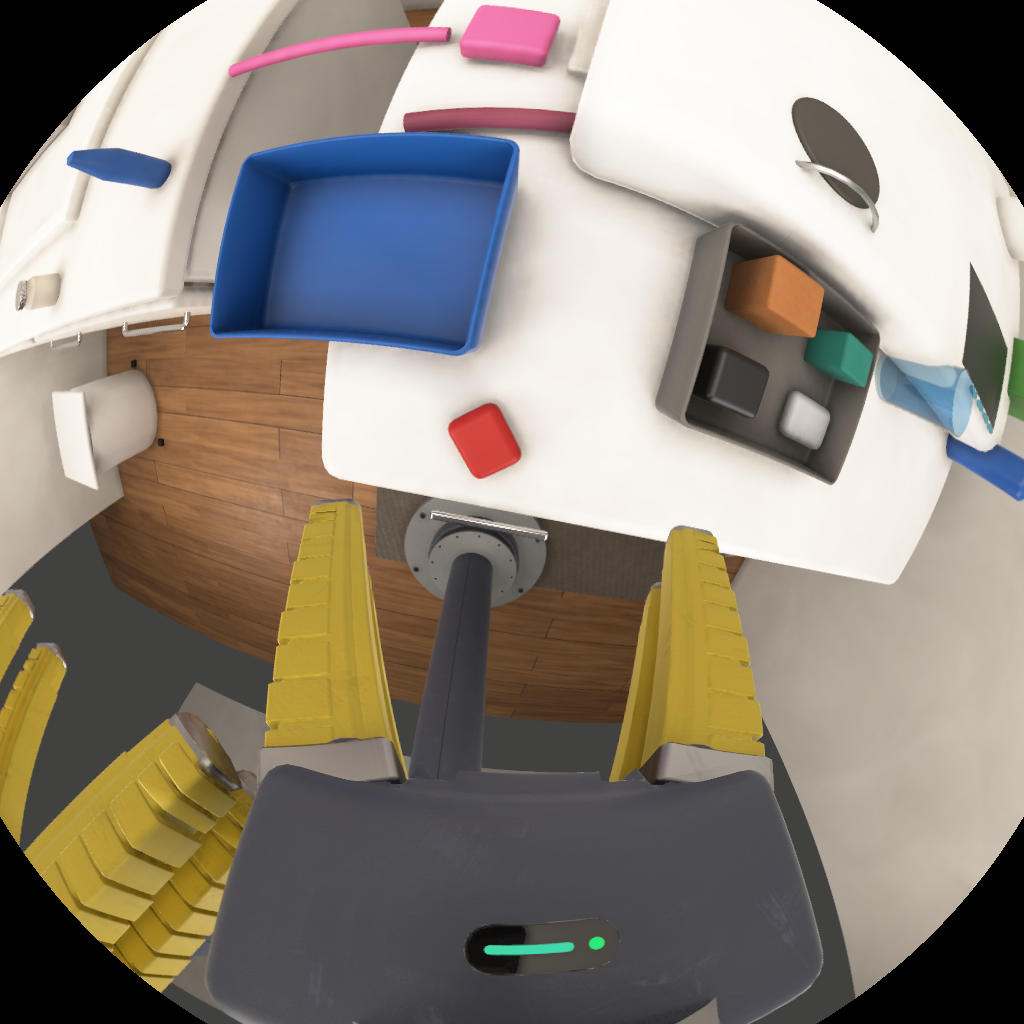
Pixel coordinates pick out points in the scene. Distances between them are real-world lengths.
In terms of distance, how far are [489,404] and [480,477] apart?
0.214ft

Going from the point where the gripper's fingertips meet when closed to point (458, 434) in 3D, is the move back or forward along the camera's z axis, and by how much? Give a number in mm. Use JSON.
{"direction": "forward", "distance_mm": 149}

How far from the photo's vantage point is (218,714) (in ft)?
6.371

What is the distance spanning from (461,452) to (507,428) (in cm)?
4.5

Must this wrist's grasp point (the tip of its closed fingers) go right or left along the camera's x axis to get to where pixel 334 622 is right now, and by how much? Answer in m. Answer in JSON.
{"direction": "left", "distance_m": 0.042}

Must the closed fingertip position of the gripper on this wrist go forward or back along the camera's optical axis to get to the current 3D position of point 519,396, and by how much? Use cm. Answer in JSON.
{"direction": "forward", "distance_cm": 15.4}

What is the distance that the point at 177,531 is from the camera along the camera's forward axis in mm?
1352

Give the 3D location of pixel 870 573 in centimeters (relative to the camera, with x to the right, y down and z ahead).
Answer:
(64.9, 11.1, 41.1)

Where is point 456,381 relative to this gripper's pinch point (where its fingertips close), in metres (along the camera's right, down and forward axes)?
(-0.049, -0.131, 0.148)

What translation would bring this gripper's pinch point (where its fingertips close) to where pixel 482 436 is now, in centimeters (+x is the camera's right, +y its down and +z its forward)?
(-2.6, -8.2, 15.0)

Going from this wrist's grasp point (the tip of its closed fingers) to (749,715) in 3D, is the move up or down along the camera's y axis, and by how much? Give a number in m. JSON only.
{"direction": "down", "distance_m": 0.025}

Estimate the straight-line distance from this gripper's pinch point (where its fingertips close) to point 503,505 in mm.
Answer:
207

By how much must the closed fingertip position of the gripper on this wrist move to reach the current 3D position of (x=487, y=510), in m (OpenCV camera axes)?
(-0.087, -0.024, 1.105)

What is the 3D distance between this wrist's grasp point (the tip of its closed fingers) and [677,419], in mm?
193

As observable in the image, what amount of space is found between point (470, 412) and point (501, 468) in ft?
0.183

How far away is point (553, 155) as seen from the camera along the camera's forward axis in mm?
196

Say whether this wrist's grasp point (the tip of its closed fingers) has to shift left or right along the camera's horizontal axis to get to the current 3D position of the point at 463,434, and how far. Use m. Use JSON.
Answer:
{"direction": "left", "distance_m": 0.042}

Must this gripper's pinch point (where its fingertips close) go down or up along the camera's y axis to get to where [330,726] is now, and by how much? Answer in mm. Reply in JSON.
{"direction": "down", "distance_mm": 20}

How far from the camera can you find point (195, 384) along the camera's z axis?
40.38 inches

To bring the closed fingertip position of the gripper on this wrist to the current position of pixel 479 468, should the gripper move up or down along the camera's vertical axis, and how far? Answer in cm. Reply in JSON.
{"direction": "up", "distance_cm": 5.7}
